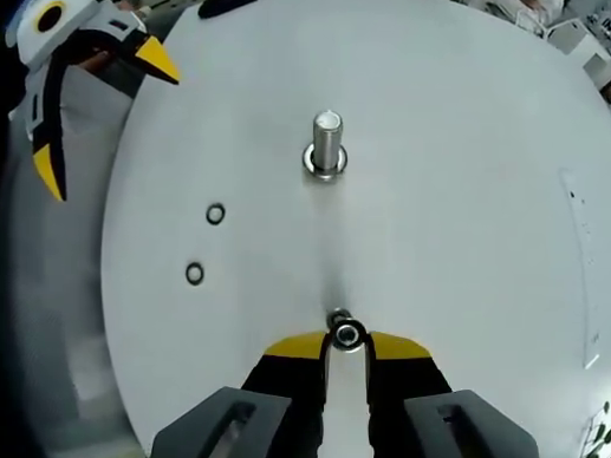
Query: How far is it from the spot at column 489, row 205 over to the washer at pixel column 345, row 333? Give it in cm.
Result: Close to 18.8 centimeters.
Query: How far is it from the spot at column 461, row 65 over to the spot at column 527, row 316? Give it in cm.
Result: Close to 32.9 centimeters.
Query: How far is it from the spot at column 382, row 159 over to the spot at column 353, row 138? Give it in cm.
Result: Close to 3.3 centimeters.
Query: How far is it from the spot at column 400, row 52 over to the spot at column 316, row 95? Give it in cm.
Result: Close to 14.0 centimeters.
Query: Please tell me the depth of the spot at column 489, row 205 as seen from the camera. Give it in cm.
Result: About 19.4 centimeters from the camera.
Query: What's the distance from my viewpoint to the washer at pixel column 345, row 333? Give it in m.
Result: I'd estimate 0.123 meters.
